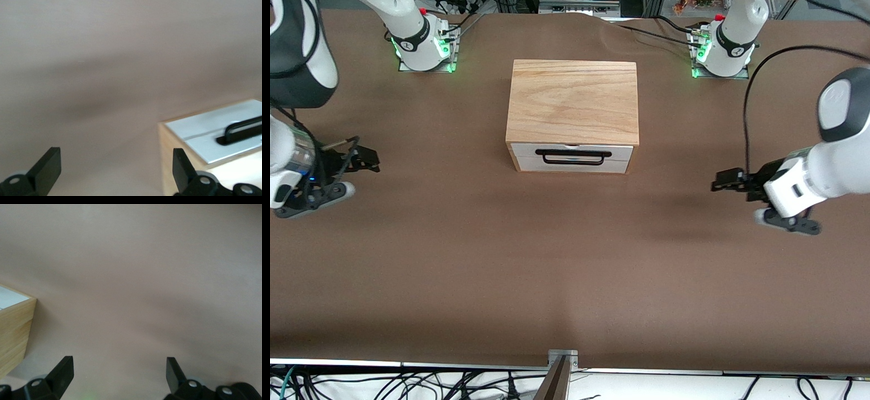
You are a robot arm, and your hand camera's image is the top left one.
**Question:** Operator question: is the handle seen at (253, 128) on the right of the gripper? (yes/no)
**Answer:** yes

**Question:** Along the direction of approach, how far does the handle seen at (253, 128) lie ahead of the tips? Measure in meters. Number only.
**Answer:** 0.262

